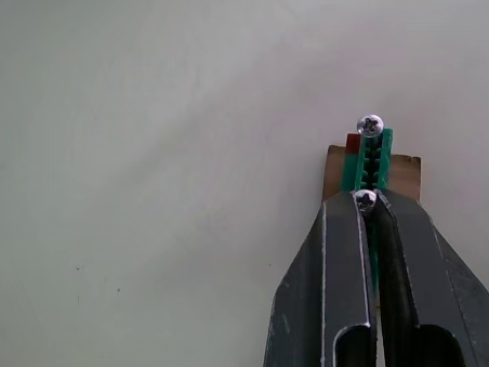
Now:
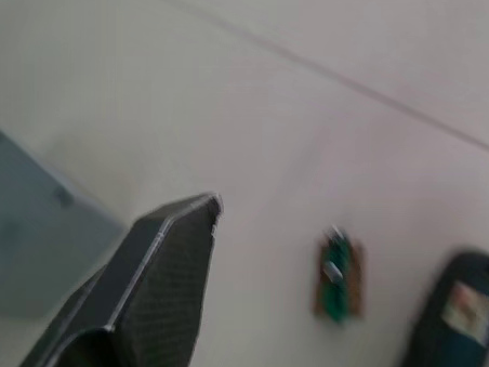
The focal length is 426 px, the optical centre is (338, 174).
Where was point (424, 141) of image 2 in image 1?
out of view
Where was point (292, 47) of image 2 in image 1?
out of view
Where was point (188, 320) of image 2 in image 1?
on the gripper
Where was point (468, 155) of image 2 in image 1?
out of view
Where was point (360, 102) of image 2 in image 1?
out of view
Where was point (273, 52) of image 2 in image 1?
out of view
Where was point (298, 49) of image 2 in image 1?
out of view
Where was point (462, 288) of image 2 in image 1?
out of view
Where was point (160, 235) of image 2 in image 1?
on the gripper
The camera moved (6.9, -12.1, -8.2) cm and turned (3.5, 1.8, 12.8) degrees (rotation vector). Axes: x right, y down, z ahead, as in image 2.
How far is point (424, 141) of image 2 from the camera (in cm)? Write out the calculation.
In image 1: out of view, so can't triangulate
Depth ≈ 25.9 cm
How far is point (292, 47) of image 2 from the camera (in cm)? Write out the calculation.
In image 1: out of view, so can't triangulate
Depth ≈ 29.8 cm
